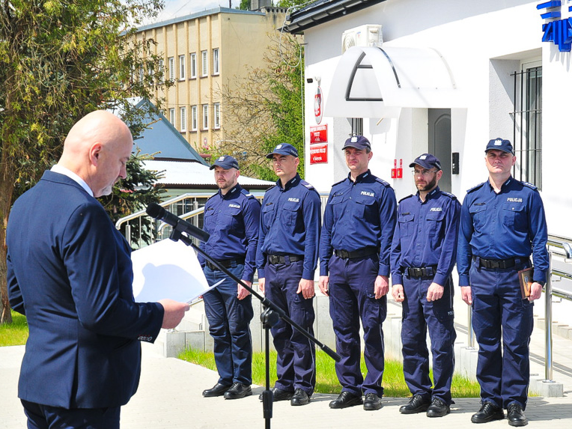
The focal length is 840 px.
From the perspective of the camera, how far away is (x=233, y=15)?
55.7 m

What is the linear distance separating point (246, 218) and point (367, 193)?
48.3 inches

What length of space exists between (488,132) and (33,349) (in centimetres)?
917

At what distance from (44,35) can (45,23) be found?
0.59ft

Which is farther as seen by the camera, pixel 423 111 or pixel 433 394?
pixel 423 111

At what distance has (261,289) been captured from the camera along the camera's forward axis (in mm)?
7811

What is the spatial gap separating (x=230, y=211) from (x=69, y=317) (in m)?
4.81

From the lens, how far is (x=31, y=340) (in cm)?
301

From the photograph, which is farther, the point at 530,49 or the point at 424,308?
the point at 530,49

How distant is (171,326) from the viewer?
3.11 meters

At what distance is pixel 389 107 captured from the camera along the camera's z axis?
13.4 meters

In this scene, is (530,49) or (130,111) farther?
(130,111)

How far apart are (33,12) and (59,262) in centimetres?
1048

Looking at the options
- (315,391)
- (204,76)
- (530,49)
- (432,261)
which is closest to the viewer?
(432,261)

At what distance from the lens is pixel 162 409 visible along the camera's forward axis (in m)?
7.21

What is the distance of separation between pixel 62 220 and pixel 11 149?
34.3 feet

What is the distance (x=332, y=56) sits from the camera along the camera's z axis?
611 inches

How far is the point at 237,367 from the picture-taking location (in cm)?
768

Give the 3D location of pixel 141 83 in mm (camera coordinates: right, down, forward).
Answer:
(-2396, -2167, 13808)

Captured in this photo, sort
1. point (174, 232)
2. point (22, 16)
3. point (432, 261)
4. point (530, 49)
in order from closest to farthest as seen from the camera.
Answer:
point (174, 232)
point (432, 261)
point (530, 49)
point (22, 16)

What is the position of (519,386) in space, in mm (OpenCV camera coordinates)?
(1786, 1318, 6418)

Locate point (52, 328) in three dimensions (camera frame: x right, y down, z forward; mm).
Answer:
(-815, 398, 2917)

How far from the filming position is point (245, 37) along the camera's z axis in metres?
56.3
